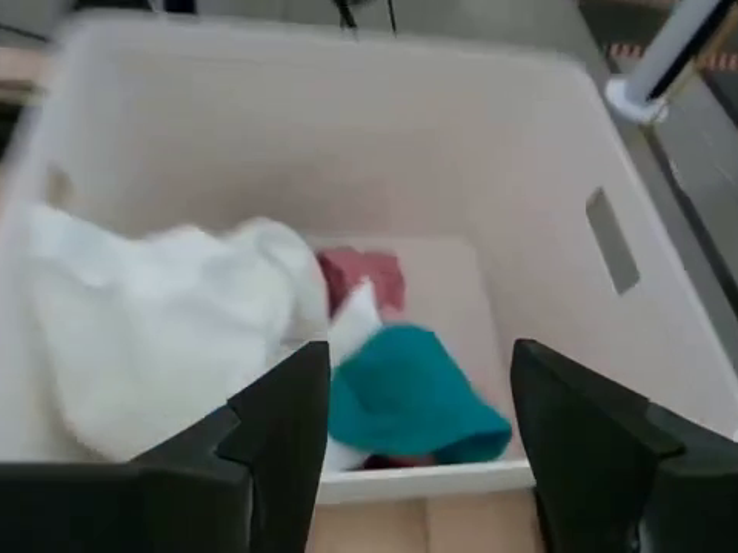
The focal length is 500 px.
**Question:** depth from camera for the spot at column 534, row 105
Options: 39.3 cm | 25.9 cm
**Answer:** 39.3 cm

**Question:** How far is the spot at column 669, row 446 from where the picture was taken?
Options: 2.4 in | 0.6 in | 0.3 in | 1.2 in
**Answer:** 2.4 in

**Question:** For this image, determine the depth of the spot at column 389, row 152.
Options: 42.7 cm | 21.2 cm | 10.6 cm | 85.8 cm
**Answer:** 42.7 cm

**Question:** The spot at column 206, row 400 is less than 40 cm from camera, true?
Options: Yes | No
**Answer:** Yes

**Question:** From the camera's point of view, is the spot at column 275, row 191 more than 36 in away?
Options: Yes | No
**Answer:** No

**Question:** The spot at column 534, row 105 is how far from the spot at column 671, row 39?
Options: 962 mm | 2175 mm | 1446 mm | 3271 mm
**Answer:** 2175 mm

